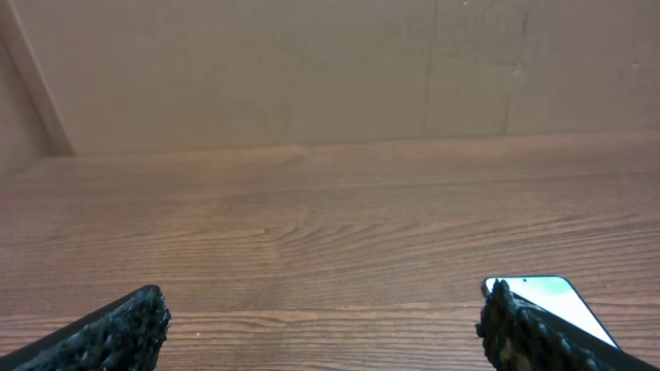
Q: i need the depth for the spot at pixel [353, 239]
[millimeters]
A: around 382 mm
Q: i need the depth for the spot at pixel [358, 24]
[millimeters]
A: around 535 mm
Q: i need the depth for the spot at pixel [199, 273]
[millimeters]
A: around 350 mm
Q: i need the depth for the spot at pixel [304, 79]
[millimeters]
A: around 579 mm
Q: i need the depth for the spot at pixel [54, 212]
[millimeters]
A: around 480 mm
